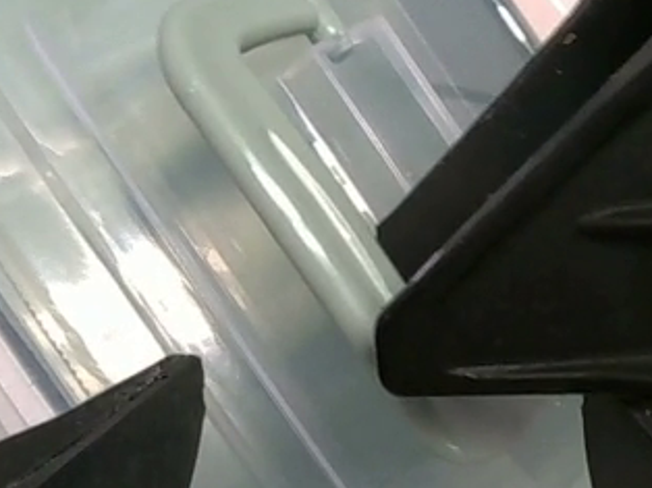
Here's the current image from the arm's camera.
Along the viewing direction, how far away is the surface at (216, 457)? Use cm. 24.0 cm
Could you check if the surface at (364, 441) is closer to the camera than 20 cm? No
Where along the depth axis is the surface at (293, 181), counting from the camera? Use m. 0.153 m
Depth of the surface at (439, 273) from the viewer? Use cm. 10.9 cm
